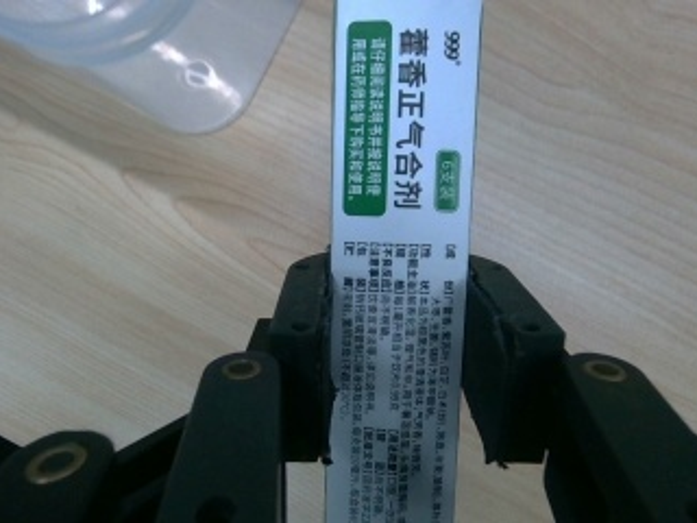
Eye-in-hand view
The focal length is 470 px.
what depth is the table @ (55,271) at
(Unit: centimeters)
Around 21.8 centimeters
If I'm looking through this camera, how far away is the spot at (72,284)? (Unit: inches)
Around 8.6 inches
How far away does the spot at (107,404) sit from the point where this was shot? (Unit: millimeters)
Around 217 millimeters
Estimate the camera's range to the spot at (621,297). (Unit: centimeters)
Around 21.3 centimeters
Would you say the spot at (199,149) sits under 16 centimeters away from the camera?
No
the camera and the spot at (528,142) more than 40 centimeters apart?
No
